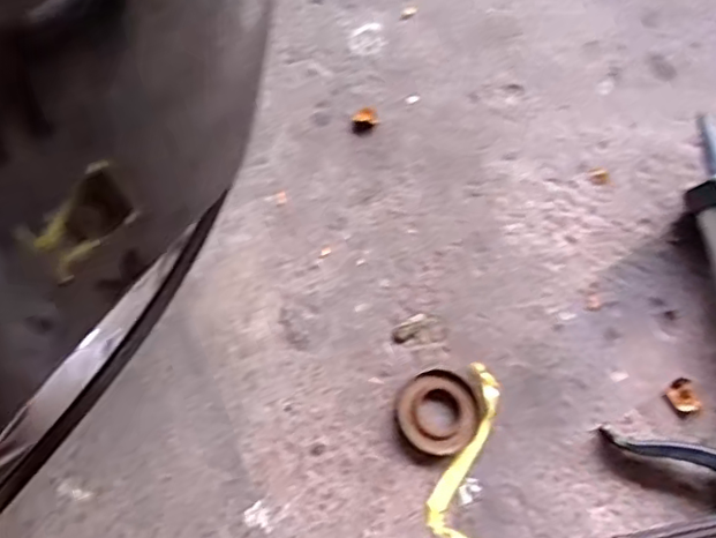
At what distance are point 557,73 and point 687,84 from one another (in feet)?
0.451

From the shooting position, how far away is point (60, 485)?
0.577 m

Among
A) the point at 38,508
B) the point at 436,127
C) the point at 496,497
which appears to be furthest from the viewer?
the point at 436,127

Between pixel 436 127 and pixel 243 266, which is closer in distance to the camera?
pixel 243 266

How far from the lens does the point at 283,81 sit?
69.5 centimetres

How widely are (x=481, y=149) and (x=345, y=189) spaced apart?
148 mm

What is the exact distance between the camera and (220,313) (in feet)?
2.058

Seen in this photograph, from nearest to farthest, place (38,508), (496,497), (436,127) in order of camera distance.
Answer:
(38,508) < (496,497) < (436,127)

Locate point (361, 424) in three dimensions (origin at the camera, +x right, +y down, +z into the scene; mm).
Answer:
(1, 144, 632)

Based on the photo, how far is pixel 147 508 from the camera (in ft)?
1.915

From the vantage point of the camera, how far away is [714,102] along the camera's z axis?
76.0 centimetres

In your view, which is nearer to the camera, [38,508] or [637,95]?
[38,508]

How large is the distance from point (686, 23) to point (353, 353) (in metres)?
0.520

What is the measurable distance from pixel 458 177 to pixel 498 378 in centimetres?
20.2

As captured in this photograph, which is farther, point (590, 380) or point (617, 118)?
point (617, 118)

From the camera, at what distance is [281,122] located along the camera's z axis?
0.683 metres

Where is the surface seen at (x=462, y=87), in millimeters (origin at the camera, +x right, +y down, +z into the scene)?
(109, -192, 721)

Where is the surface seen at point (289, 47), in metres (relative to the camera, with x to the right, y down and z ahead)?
(-0.073, -0.237, 0.703)

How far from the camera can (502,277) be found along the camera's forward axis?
68.3 cm

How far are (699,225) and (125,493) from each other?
60.3 cm

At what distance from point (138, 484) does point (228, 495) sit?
0.269ft

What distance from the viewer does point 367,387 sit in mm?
640

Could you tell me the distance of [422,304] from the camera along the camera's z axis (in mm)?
664
